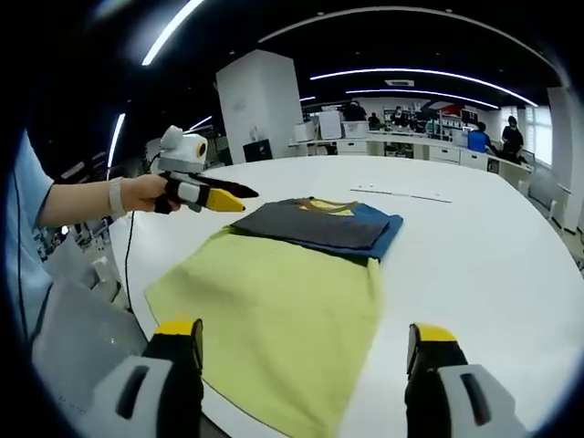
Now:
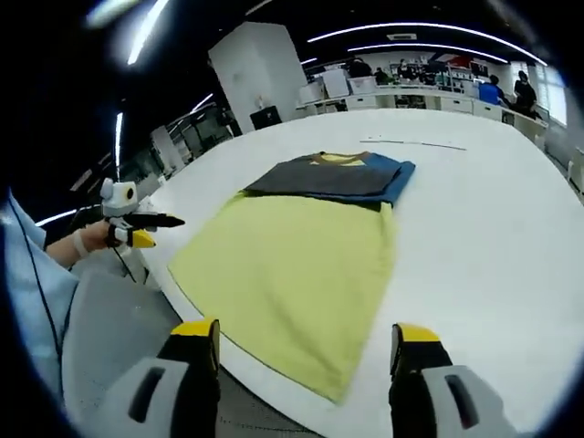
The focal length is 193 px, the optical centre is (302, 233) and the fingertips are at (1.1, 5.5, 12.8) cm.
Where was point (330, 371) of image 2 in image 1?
[315, 423]
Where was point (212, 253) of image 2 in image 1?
[192, 288]
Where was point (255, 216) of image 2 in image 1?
[240, 256]
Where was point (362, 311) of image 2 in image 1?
[347, 366]
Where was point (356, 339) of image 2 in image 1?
[340, 393]
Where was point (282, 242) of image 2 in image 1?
[266, 289]
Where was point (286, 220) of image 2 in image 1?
[272, 266]
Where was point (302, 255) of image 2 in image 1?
[286, 305]
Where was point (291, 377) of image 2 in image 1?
[273, 426]
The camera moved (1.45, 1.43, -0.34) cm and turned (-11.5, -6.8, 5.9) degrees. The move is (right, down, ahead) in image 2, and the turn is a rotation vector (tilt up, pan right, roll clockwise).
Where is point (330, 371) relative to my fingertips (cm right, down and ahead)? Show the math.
Same point in image 1: (315, 423)
Lens distortion: too large to triangulate
Depth by eye: about 13.0 cm
Right of the camera: about 2.4 cm
Down from the camera: about 11.5 cm
From the fingertips = (right, down, depth) - fingertips = (2.4, 11.5, 13.0) - (1.1, 5.5, 12.8) = (1.3, 6.0, 0.2) cm
Would closing now pinch that exact spot? no
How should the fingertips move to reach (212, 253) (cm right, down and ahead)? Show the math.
Same point in image 1: (192, 288)
Lens distortion: too large to triangulate
Depth by eye: about 30.8 cm
Right of the camera: about -15.7 cm
Down from the camera: about 3.4 cm
From the fingertips = (right, down, depth) - fingertips = (-15.7, 3.4, 30.8) - (1.1, 5.5, 12.8) = (-16.8, -2.1, 18.0) cm
Would closing now pinch that exact spot? no
